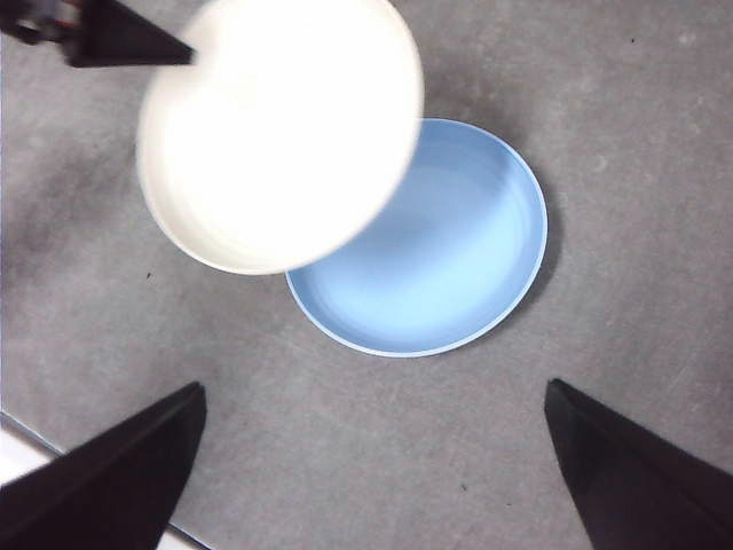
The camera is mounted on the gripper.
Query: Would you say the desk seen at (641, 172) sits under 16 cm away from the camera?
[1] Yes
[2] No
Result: 2
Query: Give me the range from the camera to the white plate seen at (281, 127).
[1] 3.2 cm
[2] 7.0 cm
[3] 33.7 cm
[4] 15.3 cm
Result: 3
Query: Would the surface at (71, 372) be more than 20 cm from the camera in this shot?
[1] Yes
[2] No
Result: 1
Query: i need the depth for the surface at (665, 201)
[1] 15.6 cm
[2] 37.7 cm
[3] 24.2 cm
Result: 2
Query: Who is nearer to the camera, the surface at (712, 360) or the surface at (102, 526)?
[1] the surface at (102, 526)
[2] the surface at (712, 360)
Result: 1
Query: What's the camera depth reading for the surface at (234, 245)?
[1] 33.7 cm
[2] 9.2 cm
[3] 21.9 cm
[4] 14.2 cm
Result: 1
